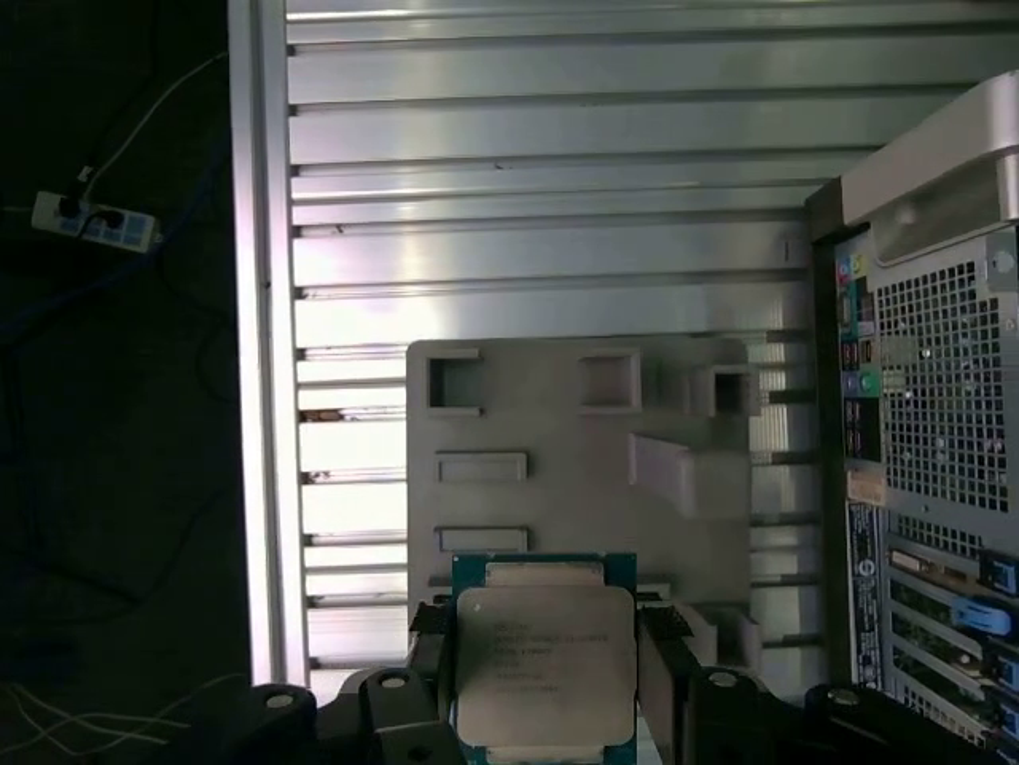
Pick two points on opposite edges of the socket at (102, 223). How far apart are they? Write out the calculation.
Actual size ~ 24.0 cm
Edge pixels: (33, 208), (156, 236)
Size in the image = sqrt((156 - 33)**2 + (236 - 208)**2) = 126 px
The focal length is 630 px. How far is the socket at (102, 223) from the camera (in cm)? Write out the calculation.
Distance from the camera = focal length * actual size / size in the image = 630 * 24.0 / 126 = 120.0 cm
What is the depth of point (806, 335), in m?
0.41
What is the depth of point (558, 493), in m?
0.40
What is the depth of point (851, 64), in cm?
40.7
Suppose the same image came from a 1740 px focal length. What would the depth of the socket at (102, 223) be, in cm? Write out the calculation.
Distance from the camera = focal length * actual size / size in the image = 1740 * 24.0 / 126 = 331.4 cm
